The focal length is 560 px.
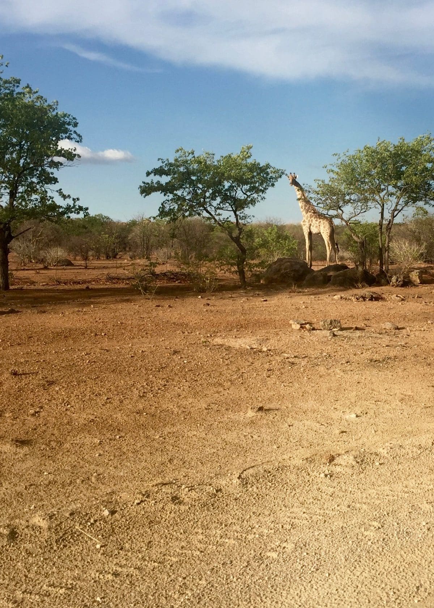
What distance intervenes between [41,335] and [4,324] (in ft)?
4.69

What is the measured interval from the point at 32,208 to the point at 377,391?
11.5 meters

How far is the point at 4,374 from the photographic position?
6.31 m

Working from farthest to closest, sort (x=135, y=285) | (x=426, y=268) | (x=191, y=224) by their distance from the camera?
1. (x=191, y=224)
2. (x=426, y=268)
3. (x=135, y=285)

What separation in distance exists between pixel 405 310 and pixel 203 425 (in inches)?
318

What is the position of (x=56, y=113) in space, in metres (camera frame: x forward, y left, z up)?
(14.70, 4.23, 5.04)

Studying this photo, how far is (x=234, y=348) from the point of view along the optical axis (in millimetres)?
7902

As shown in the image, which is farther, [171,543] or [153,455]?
[153,455]

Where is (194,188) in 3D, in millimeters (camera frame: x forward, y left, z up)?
(16422, 667, 3405)

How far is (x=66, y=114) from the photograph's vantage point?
580 inches

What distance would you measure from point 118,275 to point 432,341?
49.8 feet

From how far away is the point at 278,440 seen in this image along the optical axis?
4512mm

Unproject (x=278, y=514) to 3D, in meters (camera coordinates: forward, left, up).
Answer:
(3.38, -0.37, -1.27)

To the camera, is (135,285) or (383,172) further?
(383,172)

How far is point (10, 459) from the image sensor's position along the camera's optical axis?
162 inches

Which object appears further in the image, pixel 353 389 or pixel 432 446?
pixel 353 389

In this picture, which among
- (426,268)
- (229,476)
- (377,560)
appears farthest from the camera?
(426,268)

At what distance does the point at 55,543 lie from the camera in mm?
3066

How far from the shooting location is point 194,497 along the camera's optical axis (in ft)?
11.7

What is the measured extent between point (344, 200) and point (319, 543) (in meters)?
17.0

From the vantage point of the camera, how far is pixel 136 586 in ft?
8.84

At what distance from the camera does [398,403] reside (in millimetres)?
5367

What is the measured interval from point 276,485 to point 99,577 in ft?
4.57
